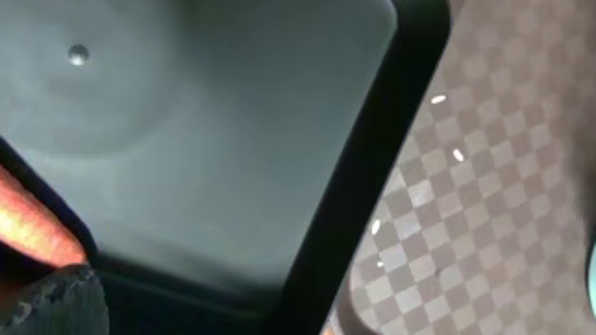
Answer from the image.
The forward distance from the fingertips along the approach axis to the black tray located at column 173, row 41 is 173mm.
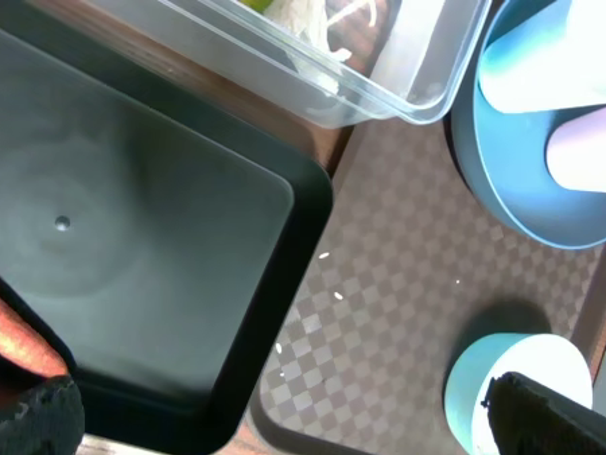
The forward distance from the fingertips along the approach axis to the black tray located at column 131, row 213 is 172mm.
